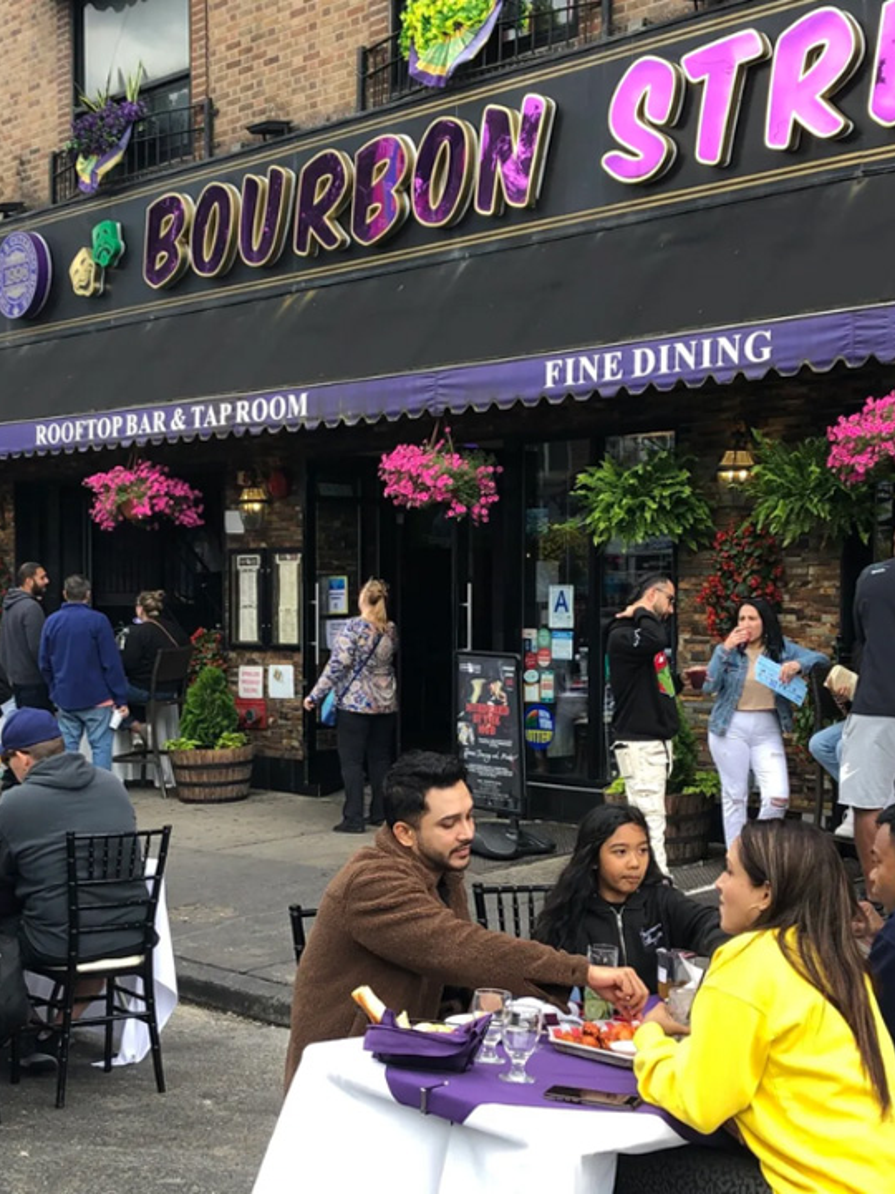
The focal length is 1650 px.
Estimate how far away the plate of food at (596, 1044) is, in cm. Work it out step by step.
Edges: (549, 1032), (635, 1049)
Actual size ≈ 21.5 cm
Size in the image = sqrt((635 - 549)^2 + (1049 - 1032)^2) = 88 px
Distance = focal length * actual size / size in the image = 1650 * 21.5 / 88 = 403.1 cm
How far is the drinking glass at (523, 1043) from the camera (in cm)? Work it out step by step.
Edges: (525, 1004), (515, 1083)
Actual size ≈ 18.5 cm
Size in the image = sqrt((525 - 515)^2 + (1083 - 1004)^2) = 80 px
Distance = focal length * actual size / size in the image = 1650 * 18.5 / 80 = 381.6 cm
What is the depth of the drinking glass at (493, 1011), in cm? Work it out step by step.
Edges: (491, 988), (487, 1064)
Actual size ≈ 18.6 cm
Size in the image = sqrt((491 - 487)^2 + (1064 - 988)^2) = 76 px
Distance = focal length * actual size / size in the image = 1650 * 18.6 / 76 = 403.8 cm
